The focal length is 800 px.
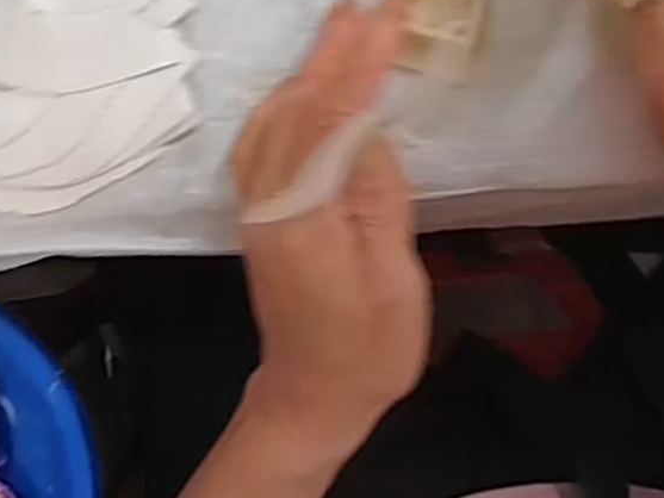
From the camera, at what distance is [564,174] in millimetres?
316

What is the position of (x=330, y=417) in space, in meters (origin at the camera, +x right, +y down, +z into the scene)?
(-0.001, 0.055, 0.269)

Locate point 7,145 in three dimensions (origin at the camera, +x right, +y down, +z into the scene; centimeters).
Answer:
(-13.0, -4.1, 30.8)

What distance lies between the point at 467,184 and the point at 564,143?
0.039 metres

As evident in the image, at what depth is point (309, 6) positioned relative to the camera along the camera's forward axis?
0.305m

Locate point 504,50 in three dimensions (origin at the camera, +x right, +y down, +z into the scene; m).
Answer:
(0.065, -0.076, 0.306)

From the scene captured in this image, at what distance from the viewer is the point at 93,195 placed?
12.34 inches

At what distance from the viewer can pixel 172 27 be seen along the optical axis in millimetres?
305

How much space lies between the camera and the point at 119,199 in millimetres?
314

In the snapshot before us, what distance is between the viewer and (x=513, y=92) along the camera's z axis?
1.008 ft

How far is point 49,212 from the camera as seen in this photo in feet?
1.039

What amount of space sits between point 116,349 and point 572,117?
0.638 meters

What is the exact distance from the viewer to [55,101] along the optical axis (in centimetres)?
30.7

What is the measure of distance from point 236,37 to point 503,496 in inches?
9.84

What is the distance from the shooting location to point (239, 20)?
304mm

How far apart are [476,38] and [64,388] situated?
269 mm
